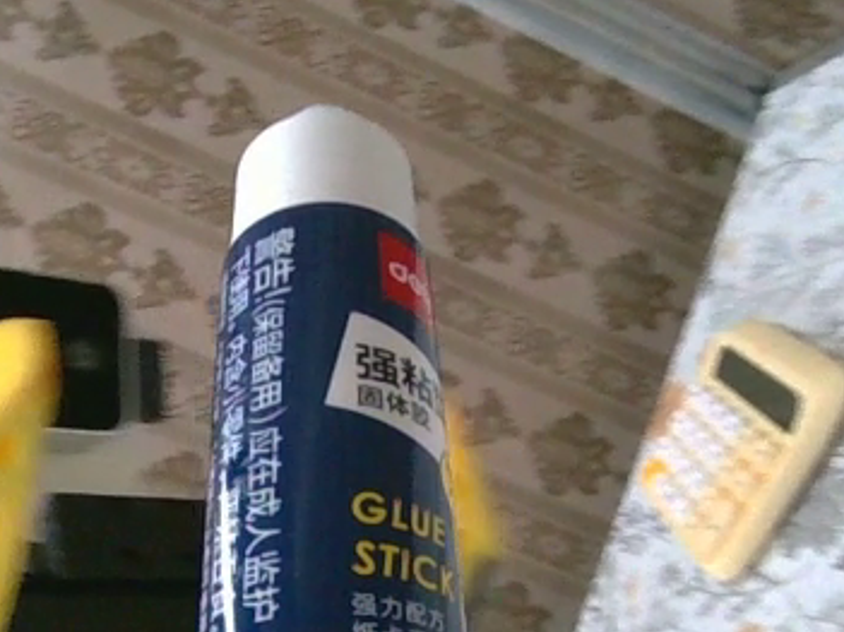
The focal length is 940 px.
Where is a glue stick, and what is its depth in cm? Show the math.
Location: (335, 556)
Edges: (205, 547), (455, 542)
Span in pixels = √((455 - 205)² + (547 - 542)²) = 250 px
True span ≈ 2.3 cm
Distance = focal length · true span / span in pixels = 940 · 2.3 / 250 = 8.6 cm
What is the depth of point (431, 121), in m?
0.733
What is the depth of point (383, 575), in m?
0.080
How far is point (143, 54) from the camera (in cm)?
69.9
